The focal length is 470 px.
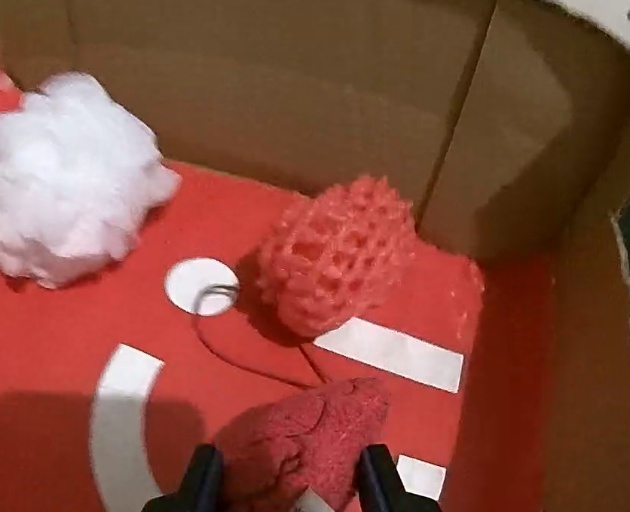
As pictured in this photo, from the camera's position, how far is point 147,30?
20.8 cm

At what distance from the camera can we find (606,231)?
0.161 m

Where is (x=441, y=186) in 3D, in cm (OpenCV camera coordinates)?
(6.0, -3.5, 21.8)

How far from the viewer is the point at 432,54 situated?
0.586 feet

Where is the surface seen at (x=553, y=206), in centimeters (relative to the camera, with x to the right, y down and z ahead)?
(11.2, -2.8, 20.0)

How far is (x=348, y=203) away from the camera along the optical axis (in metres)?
0.170

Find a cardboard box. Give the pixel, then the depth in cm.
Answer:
[277, 56], 20.1 cm

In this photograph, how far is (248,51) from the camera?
0.204 m

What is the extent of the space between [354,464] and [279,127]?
17.1 centimetres

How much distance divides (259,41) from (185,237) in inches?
3.95

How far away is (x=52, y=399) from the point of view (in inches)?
6.04

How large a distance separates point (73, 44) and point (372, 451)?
0.257 metres

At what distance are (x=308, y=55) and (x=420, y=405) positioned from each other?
15.8cm

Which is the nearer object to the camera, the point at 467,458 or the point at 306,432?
the point at 306,432

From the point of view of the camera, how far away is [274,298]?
182 mm

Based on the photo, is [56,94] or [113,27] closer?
[56,94]

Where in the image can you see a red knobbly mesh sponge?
[337, 259]

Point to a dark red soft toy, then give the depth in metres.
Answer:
[292, 463], 0.098 metres

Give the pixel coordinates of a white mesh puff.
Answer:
(66, 199)

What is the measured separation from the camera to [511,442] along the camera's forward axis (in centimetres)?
15.7

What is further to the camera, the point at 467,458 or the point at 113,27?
the point at 113,27
